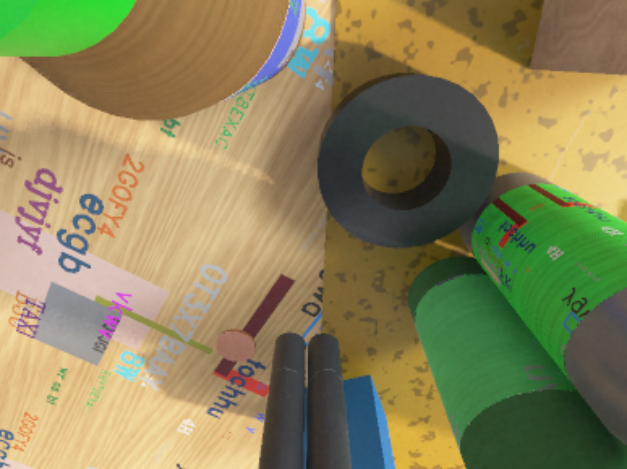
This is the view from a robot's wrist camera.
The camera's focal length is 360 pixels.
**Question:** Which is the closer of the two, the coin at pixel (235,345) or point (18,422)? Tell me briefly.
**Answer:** I'd say the coin at pixel (235,345).

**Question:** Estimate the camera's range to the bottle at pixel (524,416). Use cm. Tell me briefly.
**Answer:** It's about 10 cm away.

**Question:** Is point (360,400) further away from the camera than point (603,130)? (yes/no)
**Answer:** yes

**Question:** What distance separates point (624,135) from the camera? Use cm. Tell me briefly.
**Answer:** I'd say 14 cm.

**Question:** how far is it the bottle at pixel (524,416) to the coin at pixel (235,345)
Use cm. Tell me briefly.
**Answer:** About 14 cm, straight-line.

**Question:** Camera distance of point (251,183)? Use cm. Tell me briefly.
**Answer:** Somewhere near 16 cm.

